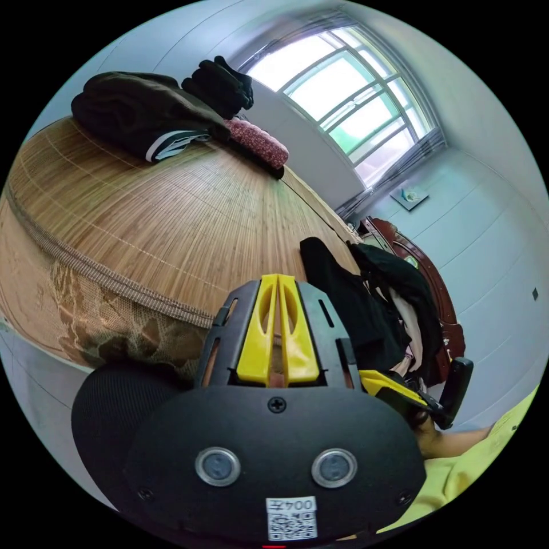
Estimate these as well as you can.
### Depth of the spot at (206, 304) from the viewer? Answer in a sentence.
The distance from the camera to the spot at (206, 304) is 16.2cm.

### What's the depth to the spot at (214, 288)? Tell me briefly.
The depth of the spot at (214, 288) is 18.1cm.

### What depth would a depth sensor at the camera report for the spot at (260, 227)? Answer in a sentence.
The spot at (260, 227) has a depth from the camera of 34.5cm.

### Please determine how far apart the spot at (248, 347) and the spot at (214, 288) are. Answer in a sentence.
The actual distance between the spot at (248, 347) and the spot at (214, 288) is close to 12.6cm.

### In this picture, how far from the camera is the spot at (248, 347)? Answer in a sentence.
From where the picture was taken, the spot at (248, 347) is about 7.1cm away.

### If I drew a straight line from the spot at (260, 227) to the spot at (186, 176), how long would it be? Answer in a sentence.
The direct distance between the spot at (260, 227) and the spot at (186, 176) works out to 19.4cm.

### What's nearer the camera in this picture, the spot at (186, 176) or the spot at (376, 180)? Answer in a sentence.
When the spot at (186, 176) and the spot at (376, 180) are compared by distance to the camera, the closer is the spot at (186, 176).

### please estimate depth for the spot at (283, 196)
Answer in a sentence.
The estimated depth of the spot at (283, 196) from the camera is 64.4cm.

